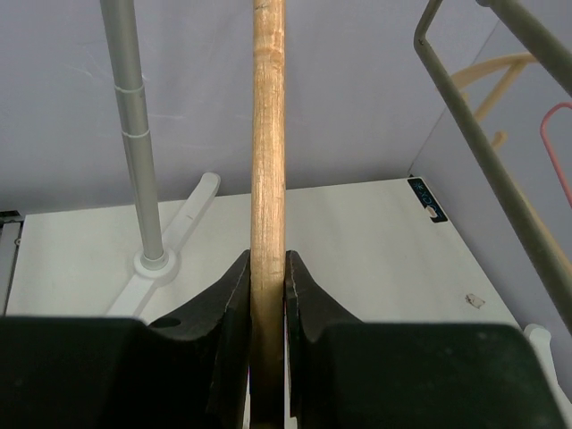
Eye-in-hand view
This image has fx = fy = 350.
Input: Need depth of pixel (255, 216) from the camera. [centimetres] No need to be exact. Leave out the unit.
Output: 11
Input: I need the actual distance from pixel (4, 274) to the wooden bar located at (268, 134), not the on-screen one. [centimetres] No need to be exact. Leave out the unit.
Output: 52
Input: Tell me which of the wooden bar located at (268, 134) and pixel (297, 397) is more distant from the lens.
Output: wooden bar located at (268, 134)
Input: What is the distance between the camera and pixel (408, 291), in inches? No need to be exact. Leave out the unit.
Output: 21
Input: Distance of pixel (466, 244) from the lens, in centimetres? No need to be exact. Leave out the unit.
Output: 63
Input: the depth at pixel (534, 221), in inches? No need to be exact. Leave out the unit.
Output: 7
